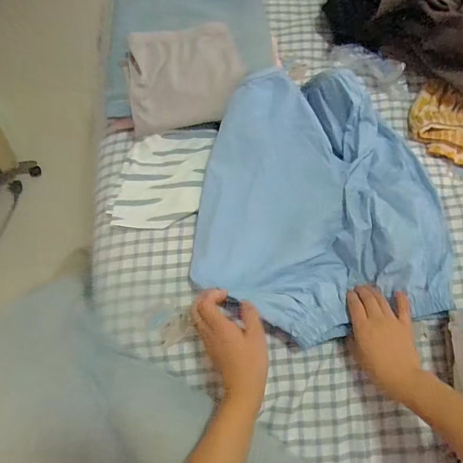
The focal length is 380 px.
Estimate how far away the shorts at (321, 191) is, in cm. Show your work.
Endpoints: (321, 72), (321, 343)
True size ≈ 35.5 cm
Size in pixels = 343 − 72 = 271 px
Depth = focal length × true size / size in pixels = 380 × 35.5 / 271 = 49.8 cm
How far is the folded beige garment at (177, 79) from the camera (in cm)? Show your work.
Endpoints: (127, 87), (245, 68)
True size ≈ 16.8 cm
Size in pixels = √((245 − 127)² + (87 − 68)²) = 120 px
Depth = focal length × true size / size in pixels = 380 × 16.8 / 120 = 53.2 cm
